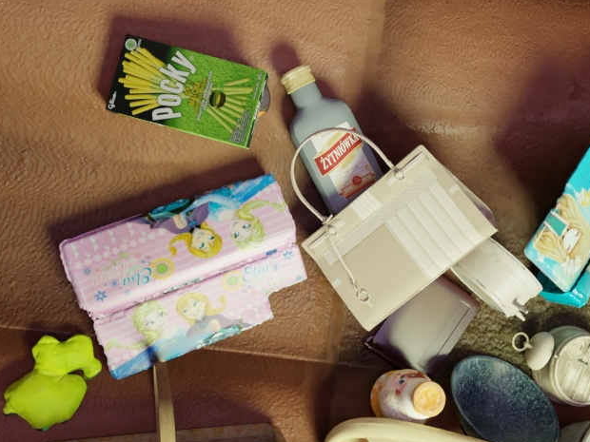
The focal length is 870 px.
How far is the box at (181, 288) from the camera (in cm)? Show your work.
Edges: (80, 307), (295, 223)
Actual size ≈ 23.8 cm
Size in pixels = √((295 - 80)² + (307 - 223)²) = 231 px
Distance = focal length · actual size / size in pixels = 870 · 23.8 / 231 = 89.6 cm
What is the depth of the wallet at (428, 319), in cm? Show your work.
Edges: (390, 362), (464, 290)
Actual size ≈ 11.7 cm
Size in pixels = √((464 - 390)² + (362 - 290)²) = 103 px
Distance = focal length · actual size / size in pixels = 870 · 11.7 / 103 = 98.8 cm
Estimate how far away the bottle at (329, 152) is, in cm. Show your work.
Edges: (292, 69), (358, 195)
Actual size ≈ 15.5 cm
Size in pixels = √((358 - 292)² + (195 - 69)²) = 142 px
Distance = focal length · actual size / size in pixels = 870 · 15.5 / 142 = 95.0 cm
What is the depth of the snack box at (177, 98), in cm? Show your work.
Edges: (117, 65), (269, 107)
Actual size ≈ 16.1 cm
Size in pixels = √((269 - 117)² + (107 - 65)²) = 158 px
Distance = focal length · actual size / size in pixels = 870 · 16.1 / 158 = 88.7 cm
